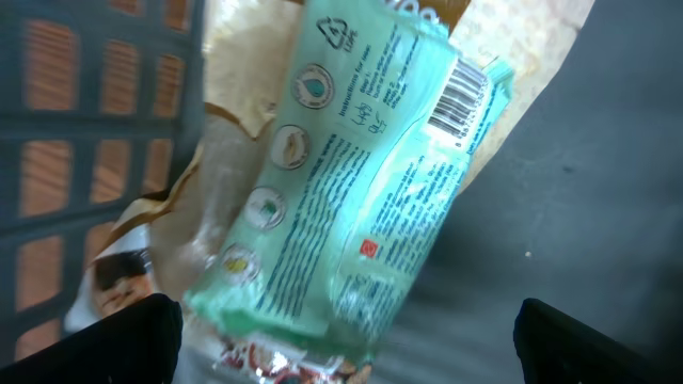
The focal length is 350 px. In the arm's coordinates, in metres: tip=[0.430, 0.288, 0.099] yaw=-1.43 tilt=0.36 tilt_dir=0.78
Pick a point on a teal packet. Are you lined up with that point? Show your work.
Teal packet: pixel (306, 283)
Spot straight below the gripper: (356, 277)
Offset right in the picture ≈ -0.015 m
Offset up in the picture ≈ 0.000 m
Picture right, in the arm's axes = (cos(yaw), sin(yaw)) = (cos(-1.43), sin(-1.43)) = (0.140, -0.990)
Picture up, in the arm's axes = (-sin(yaw), cos(yaw)) = (0.990, 0.140)
Move = offset right × picture right + offset up × picture up = -0.015 × (0.140, -0.990) + 0.000 × (0.990, 0.140) = (-0.002, 0.015) m
Goal = tip + move = (0.430, 0.288) + (-0.002, 0.015) = (0.428, 0.303) m
Distance to move = √((-0.002)² + 0.015²) = 0.015 m
Lined up (within 0.02 m)? 0.015 < 0.02, so yes
